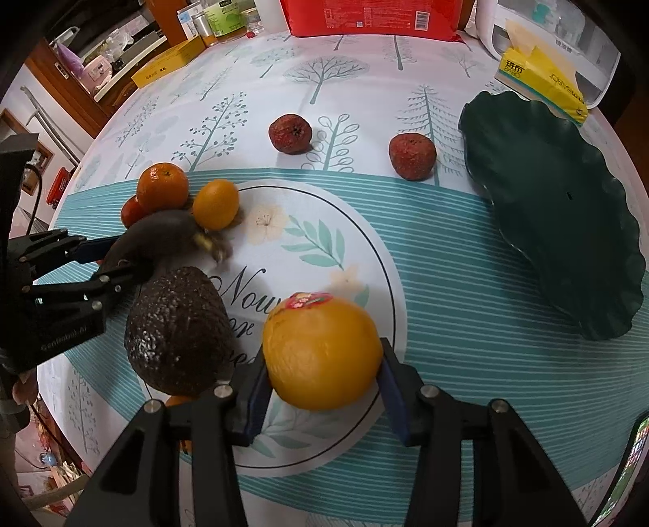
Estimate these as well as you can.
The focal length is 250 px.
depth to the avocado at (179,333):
102mm
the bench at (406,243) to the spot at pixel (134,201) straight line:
216mm
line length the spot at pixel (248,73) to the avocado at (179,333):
331mm
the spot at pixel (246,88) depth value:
219mm
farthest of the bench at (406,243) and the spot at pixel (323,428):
the bench at (406,243)
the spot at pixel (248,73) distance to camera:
235mm
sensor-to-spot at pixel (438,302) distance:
130mm
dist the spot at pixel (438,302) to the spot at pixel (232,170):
179mm
